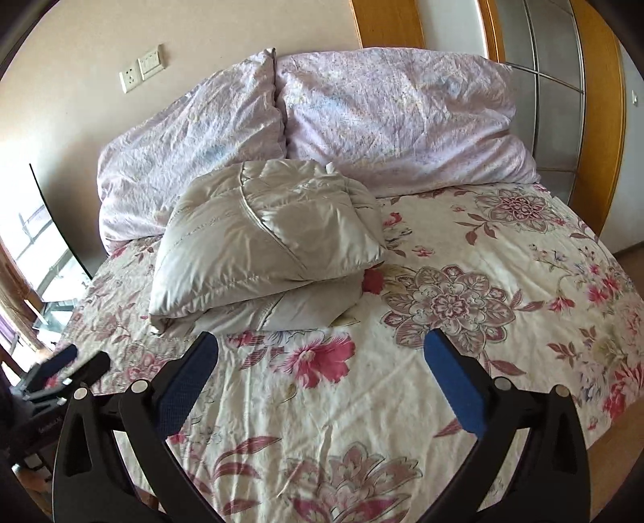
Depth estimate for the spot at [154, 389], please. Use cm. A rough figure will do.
About 6 centimetres.
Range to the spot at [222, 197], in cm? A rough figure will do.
About 30 centimetres.
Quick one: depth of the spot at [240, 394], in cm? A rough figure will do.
About 21 centimetres.
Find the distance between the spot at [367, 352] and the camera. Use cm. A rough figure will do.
About 23 centimetres.
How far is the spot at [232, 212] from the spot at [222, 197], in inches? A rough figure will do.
About 2 inches.
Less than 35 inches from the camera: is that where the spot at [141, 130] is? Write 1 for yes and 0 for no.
1
